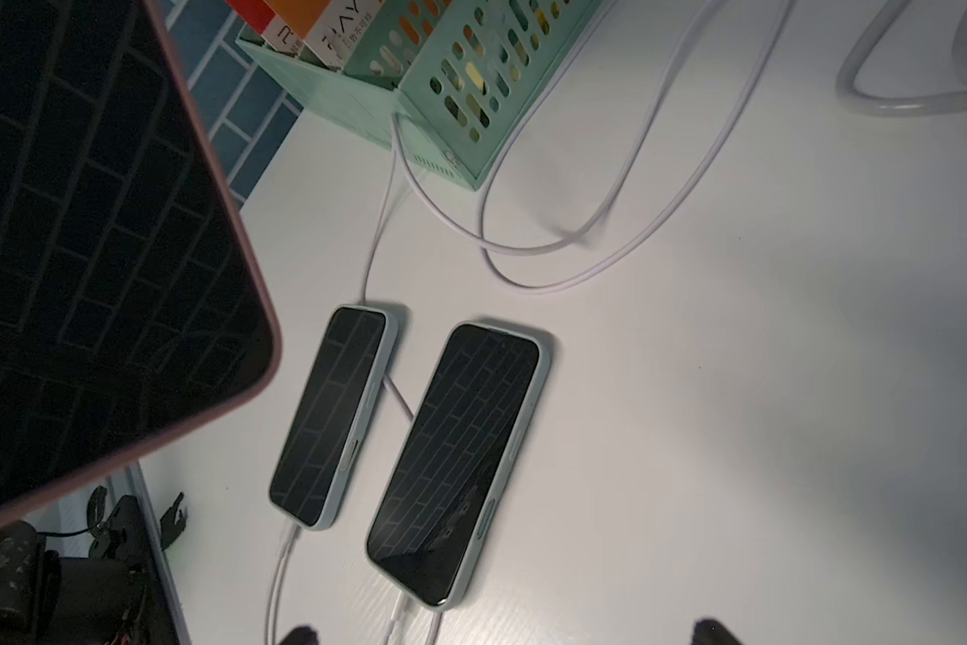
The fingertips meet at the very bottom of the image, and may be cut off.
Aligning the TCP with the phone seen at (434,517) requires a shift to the left.
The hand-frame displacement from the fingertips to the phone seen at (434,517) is 3.4 cm to the left, 11.1 cm down and 15.1 cm forward.
